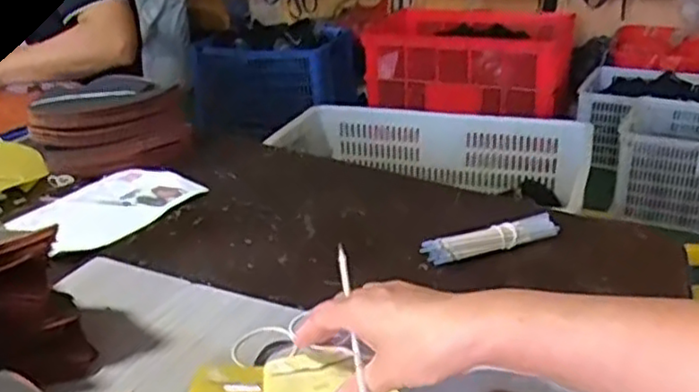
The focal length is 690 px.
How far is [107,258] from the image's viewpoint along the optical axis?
685mm

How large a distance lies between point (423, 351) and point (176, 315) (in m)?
0.257

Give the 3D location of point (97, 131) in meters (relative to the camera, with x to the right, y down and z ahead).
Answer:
(-0.328, -0.084, 0.898)

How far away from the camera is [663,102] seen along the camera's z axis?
8.665 ft

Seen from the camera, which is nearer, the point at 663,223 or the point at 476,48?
the point at 663,223

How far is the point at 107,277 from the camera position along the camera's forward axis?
2.111 feet

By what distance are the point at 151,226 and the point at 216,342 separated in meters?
0.253

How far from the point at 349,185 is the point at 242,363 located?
0.351m

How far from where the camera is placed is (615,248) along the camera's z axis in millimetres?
659

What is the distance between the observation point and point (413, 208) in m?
0.737

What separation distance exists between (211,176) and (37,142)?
0.771 ft

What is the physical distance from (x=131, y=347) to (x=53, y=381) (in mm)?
64

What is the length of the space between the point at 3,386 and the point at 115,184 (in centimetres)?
48.1

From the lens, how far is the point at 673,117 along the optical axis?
99.40 inches

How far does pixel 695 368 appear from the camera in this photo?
0.348 metres

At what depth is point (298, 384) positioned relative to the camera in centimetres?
49.6

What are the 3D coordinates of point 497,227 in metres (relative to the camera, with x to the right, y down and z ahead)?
(0.144, 0.031, 0.670)

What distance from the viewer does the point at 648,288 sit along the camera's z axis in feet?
2.009

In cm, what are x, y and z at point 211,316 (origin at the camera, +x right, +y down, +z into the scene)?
(-11.7, 10.2, 58.3)

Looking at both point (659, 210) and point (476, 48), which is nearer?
point (659, 210)

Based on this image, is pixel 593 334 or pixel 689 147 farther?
pixel 689 147

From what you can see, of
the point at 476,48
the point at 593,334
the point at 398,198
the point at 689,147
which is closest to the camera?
the point at 593,334

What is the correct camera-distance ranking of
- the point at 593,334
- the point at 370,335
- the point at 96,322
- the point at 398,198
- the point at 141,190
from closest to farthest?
the point at 593,334
the point at 370,335
the point at 96,322
the point at 398,198
the point at 141,190
